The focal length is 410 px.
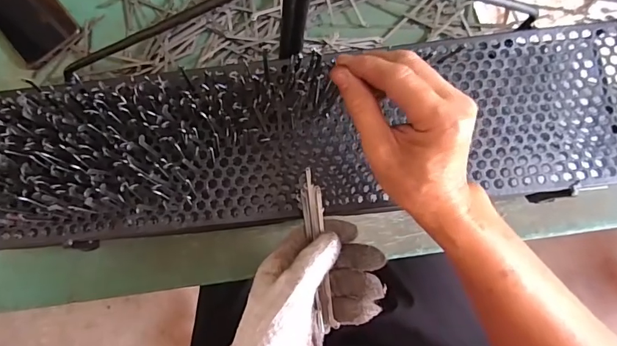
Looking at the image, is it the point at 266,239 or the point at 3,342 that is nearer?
the point at 266,239

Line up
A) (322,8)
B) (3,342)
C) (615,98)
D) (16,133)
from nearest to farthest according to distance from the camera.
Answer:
(16,133) → (615,98) → (322,8) → (3,342)

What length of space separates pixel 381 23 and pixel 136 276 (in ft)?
1.273

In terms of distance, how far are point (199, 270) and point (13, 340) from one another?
835 millimetres

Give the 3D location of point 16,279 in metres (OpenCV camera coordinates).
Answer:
(-0.309, 0.113, 0.402)

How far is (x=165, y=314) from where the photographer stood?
100.8 centimetres

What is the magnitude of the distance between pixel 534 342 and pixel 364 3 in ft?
1.188

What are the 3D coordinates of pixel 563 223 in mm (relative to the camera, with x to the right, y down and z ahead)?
(258, 50, 473)

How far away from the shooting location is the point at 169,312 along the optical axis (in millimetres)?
1011

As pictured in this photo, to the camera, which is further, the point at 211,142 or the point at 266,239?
the point at 266,239

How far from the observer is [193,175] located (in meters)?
0.352

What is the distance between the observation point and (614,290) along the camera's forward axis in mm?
1122

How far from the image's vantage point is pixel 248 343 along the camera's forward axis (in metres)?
0.290

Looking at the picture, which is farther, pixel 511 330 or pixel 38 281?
pixel 38 281

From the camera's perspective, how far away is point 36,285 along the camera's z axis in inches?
15.92

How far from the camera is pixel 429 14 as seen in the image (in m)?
0.482

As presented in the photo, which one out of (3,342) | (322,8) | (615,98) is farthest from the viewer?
(3,342)

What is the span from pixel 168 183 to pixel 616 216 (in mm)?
448

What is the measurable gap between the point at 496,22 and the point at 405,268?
295 millimetres

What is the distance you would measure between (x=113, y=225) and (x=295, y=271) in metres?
0.168

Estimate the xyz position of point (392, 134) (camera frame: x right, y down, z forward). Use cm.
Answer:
(5.2, -2.5, 27.3)

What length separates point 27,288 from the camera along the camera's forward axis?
0.402 meters

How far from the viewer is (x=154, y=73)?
0.437m
